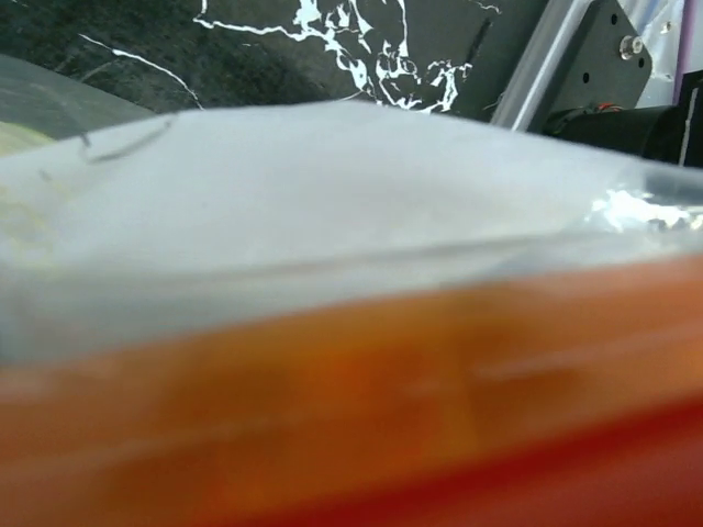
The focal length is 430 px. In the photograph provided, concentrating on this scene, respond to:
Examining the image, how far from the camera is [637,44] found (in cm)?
26.8

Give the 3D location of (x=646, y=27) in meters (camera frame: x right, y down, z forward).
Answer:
(0.191, -0.156, 0.276)

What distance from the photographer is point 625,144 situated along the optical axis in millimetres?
208

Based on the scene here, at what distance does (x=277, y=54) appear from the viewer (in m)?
0.177

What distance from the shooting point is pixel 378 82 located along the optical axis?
201 millimetres

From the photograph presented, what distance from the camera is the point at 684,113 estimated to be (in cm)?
19.1

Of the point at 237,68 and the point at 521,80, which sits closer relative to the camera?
the point at 237,68

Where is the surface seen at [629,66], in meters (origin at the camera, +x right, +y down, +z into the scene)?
(0.177, -0.129, 0.271)

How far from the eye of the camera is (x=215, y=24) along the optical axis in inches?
6.44

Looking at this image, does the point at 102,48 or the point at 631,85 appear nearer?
the point at 102,48

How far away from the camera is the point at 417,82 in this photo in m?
0.212

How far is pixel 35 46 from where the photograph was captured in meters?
0.140

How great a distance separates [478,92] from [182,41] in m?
0.153

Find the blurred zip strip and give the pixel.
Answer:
(352, 406)

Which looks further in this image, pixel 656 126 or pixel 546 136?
pixel 546 136

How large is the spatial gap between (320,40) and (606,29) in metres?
0.186

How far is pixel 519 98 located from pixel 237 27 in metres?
0.163

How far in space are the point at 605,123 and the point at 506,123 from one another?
51mm
